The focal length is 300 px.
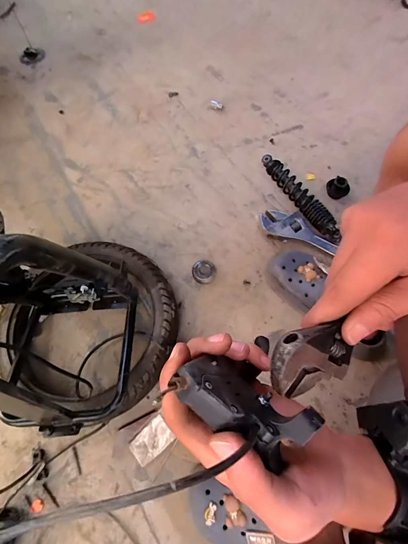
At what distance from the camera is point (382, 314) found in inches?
6.92

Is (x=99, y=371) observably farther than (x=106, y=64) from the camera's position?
No

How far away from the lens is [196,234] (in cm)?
73.5

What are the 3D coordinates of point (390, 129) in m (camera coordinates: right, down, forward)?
(0.530, -0.404, 0.850)

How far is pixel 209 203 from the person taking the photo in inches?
30.38

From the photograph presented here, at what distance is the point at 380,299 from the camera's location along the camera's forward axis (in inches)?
6.96

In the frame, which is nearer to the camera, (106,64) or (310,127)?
(310,127)

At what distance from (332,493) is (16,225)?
838mm

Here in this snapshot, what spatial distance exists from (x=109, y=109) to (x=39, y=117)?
21.0 centimetres

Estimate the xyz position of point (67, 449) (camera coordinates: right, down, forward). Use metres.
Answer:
(-0.256, 0.334, 0.562)

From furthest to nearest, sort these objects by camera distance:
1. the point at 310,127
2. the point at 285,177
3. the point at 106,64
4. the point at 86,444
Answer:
the point at 106,64, the point at 310,127, the point at 285,177, the point at 86,444

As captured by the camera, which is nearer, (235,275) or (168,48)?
(235,275)

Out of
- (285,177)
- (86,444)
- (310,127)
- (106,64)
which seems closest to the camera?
(86,444)

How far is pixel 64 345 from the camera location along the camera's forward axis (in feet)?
2.10

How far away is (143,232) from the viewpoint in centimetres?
73.9

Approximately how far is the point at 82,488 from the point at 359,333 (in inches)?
23.14

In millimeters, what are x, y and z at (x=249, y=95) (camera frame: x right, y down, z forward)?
(141, -552, 931)

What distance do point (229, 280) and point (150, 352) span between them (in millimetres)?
238

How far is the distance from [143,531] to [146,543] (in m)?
0.02

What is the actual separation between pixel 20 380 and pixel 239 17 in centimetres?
146.5

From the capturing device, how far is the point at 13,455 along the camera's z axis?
56.2 centimetres

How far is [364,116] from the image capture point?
904 mm

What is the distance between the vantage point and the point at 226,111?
91.8 centimetres
